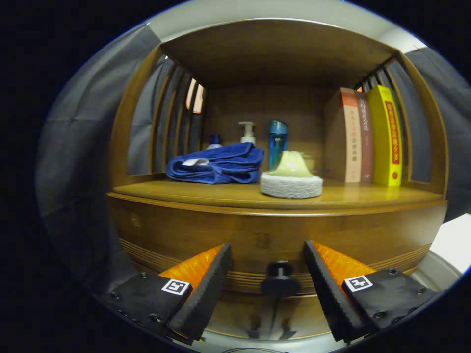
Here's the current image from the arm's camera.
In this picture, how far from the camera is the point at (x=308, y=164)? About 408 millimeters
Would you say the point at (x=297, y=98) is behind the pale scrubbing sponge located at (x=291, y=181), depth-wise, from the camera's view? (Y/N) Y
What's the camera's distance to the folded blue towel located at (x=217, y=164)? About 287 millimeters
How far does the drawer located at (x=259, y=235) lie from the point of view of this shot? About 144 millimeters
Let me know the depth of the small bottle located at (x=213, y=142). About 512 millimeters
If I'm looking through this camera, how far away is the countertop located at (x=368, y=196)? About 161 millimeters
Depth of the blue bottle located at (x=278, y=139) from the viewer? About 448 millimeters
